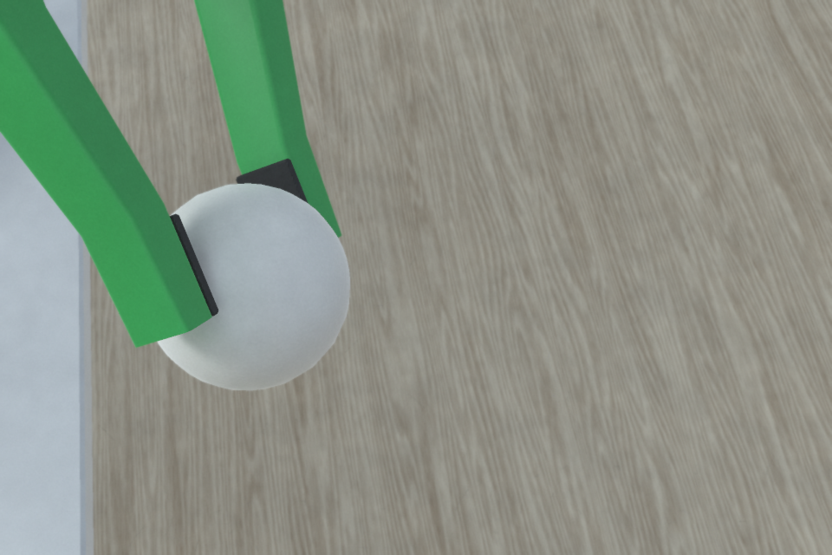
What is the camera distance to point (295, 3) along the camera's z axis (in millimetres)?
2299

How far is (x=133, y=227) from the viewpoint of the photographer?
275 mm

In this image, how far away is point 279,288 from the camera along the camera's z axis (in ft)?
0.957

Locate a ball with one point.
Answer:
[262, 287]

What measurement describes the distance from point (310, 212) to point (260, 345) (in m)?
0.030

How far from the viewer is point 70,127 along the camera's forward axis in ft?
0.872

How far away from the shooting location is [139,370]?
72.11 inches

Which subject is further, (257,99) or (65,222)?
(65,222)

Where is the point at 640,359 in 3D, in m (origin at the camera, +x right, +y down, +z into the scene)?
(0.279, 0.102, 1.867)

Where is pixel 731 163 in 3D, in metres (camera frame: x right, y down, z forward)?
(0.440, -0.159, 2.099)

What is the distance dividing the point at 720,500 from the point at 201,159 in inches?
33.19

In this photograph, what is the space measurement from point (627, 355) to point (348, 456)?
376 millimetres

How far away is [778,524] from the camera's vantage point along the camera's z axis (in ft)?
5.631

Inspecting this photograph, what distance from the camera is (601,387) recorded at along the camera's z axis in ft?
6.025

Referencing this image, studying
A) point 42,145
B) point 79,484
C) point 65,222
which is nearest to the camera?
point 42,145

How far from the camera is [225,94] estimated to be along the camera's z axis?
332 millimetres

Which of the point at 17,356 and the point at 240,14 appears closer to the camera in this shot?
the point at 240,14
